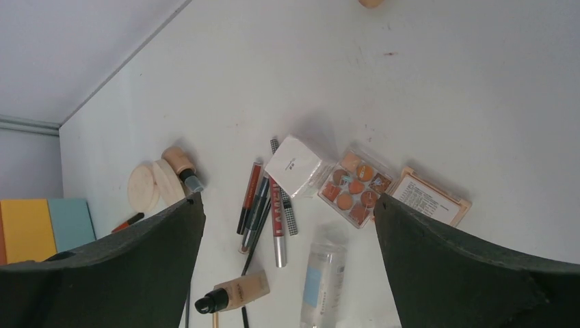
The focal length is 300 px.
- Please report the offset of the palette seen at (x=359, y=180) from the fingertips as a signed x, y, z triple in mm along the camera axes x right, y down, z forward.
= (77, 2, 182)
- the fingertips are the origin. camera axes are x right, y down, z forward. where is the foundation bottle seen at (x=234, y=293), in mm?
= (-66, 135, 195)
